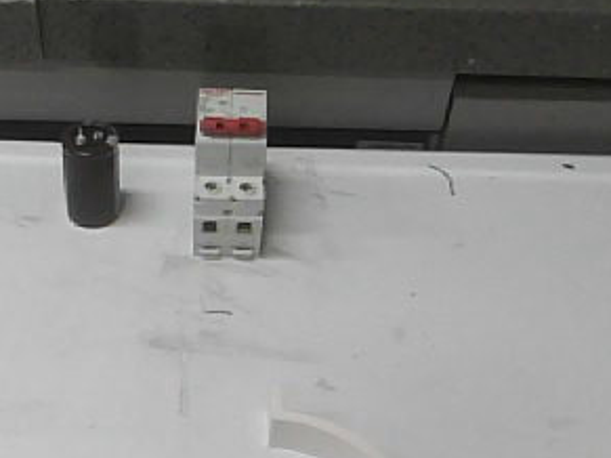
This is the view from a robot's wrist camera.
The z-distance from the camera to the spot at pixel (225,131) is 50.2 centimeters.
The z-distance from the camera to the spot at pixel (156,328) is 49.6 centimeters.
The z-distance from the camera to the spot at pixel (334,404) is 47.2 centimeters.
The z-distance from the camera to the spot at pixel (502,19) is 55.0 centimeters.
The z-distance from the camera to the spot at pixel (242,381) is 47.7 centimeters.
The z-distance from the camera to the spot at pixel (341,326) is 50.8 centimeters.
